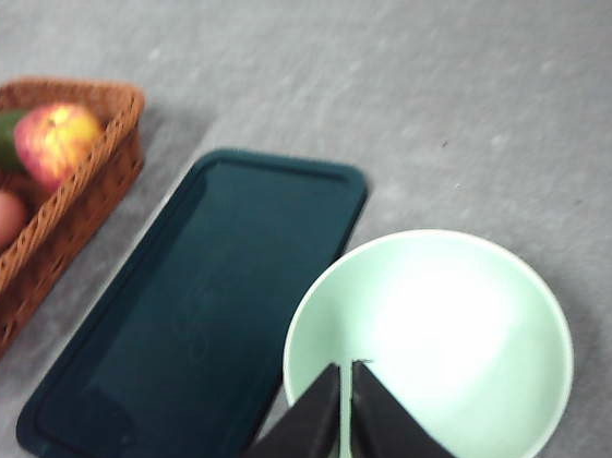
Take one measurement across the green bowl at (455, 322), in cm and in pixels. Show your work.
True size ≈ 14.0 cm
Opposite edges: (285, 352), (572, 360)
Size in pixels = √((572 − 285)² + (360 − 352)²) = 287 px
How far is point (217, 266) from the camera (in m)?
0.36
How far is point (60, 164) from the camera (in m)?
0.39
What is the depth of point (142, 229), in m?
0.41
